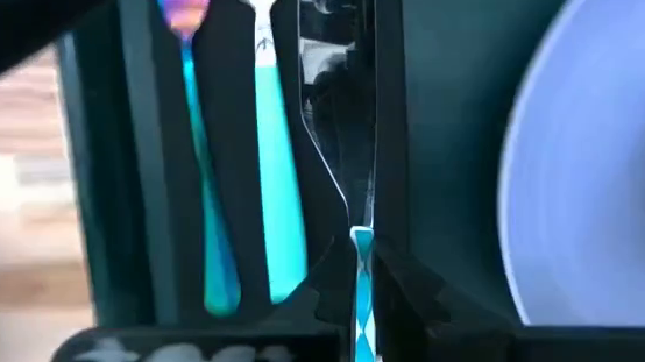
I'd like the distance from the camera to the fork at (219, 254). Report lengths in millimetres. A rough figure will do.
200 millimetres

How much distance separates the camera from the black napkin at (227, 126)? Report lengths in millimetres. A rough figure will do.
192 millimetres

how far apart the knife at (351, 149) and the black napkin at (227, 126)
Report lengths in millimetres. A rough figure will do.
64 millimetres

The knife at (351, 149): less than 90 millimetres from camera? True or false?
false

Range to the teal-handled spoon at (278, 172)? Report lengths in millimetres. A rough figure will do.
186 millimetres

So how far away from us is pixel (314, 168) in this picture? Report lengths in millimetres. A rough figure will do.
188 millimetres

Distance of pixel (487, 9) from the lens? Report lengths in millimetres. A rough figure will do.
176 millimetres

